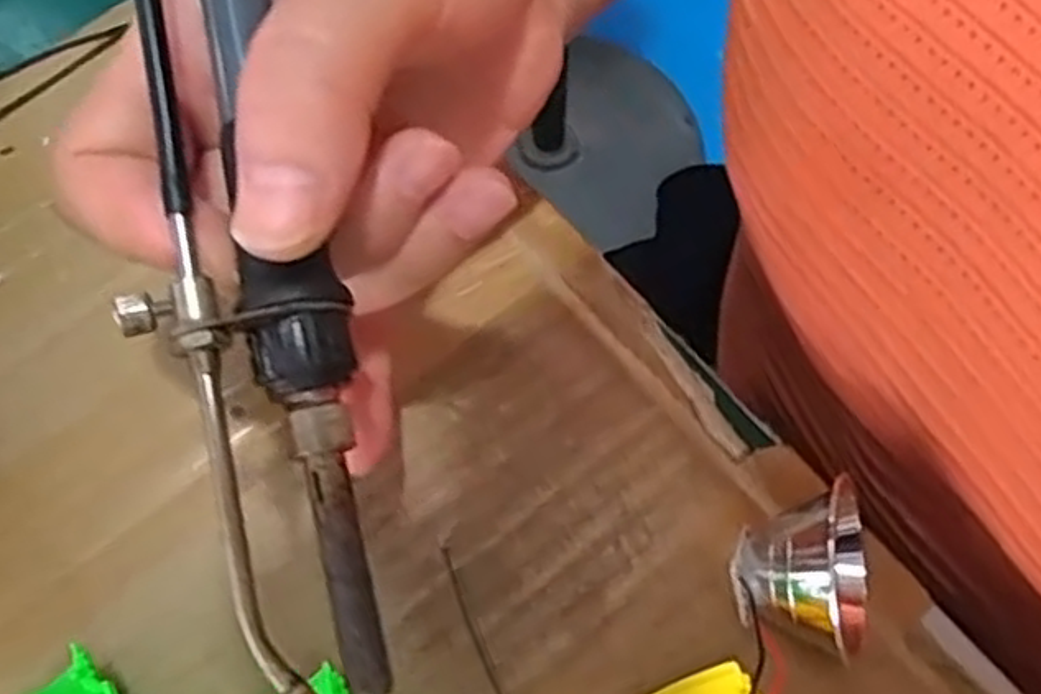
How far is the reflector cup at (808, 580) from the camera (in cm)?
23.5
